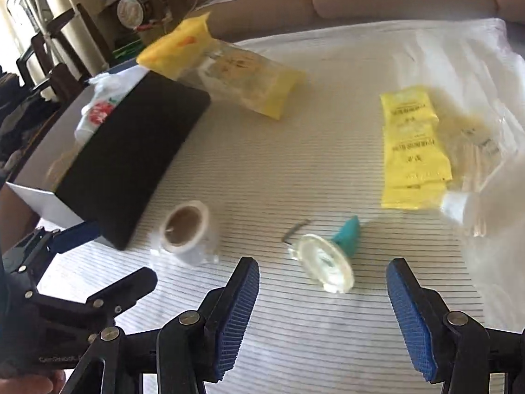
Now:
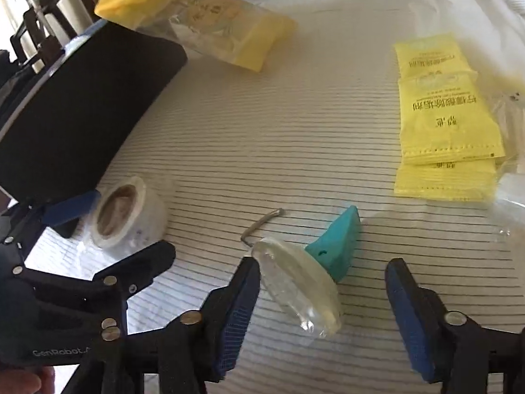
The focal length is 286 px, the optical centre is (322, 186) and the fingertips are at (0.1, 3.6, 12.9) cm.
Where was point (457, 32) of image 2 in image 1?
[428, 81]
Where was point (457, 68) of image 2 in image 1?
[426, 115]
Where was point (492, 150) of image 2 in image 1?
[443, 176]
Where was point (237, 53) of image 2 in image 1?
[262, 104]
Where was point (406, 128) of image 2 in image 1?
[388, 163]
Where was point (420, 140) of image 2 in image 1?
[397, 171]
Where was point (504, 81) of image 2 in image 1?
[463, 119]
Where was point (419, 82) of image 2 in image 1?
[397, 130]
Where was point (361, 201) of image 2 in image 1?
[360, 212]
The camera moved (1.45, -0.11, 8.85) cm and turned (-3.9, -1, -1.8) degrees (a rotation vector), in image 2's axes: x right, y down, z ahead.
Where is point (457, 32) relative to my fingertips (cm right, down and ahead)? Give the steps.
Match in image 1: (428, 81)
Lens distortion: too large to triangulate
Estimated depth ≈ 22.6 cm
Right of the camera ≈ 13.1 cm
Down from the camera ≈ -14.9 cm
From the fingertips = (right, down, depth) − fingertips = (13.1, -14.9, 22.6) − (0.1, 3.6, 12.9) = (13.0, -18.5, 9.7) cm
Between the fingers? no
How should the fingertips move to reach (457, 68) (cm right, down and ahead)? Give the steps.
Match in image 1: (426, 115)
Lens distortion: too large to triangulate
Estimated depth ≈ 18.5 cm
Right of the camera ≈ 10.2 cm
Down from the camera ≈ -8.8 cm
From the fingertips = (right, down, depth) − fingertips = (10.2, -8.8, 18.5) − (0.1, 3.6, 12.9) = (10.1, -12.4, 5.6) cm
Between the fingers? no
